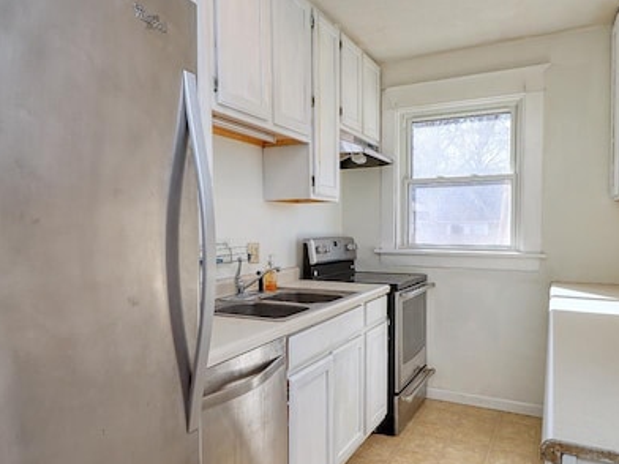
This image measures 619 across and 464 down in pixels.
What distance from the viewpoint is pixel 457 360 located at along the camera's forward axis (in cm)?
333

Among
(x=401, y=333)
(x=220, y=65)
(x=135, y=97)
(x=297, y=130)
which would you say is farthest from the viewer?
(x=401, y=333)

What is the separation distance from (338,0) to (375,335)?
1.85m

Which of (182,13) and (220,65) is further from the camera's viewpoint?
(220,65)

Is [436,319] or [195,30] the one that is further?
[436,319]

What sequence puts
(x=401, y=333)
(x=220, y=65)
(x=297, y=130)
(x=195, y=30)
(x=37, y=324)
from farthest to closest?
(x=401, y=333)
(x=297, y=130)
(x=220, y=65)
(x=195, y=30)
(x=37, y=324)

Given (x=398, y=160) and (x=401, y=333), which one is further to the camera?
(x=398, y=160)

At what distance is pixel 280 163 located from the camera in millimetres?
2654

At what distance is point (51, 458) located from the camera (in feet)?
2.33

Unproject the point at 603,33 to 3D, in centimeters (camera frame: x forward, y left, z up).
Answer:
(296, -179, 120)

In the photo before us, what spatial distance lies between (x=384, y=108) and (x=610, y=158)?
4.90 feet

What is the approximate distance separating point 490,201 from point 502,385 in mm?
1281

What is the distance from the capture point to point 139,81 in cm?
89

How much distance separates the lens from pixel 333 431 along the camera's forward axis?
2.09 metres

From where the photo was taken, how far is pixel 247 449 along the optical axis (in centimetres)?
144

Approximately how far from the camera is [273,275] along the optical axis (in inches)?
104

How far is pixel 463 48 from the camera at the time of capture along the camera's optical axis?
331 cm

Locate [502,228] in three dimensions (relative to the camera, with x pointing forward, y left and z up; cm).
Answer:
(327, -133, 2)

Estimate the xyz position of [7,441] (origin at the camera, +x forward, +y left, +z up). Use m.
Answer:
(0.65, 0.44, -0.30)

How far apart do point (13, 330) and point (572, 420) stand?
0.96 m

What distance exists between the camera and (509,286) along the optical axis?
10.5 ft

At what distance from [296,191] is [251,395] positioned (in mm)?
1384

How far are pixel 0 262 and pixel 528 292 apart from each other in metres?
3.15
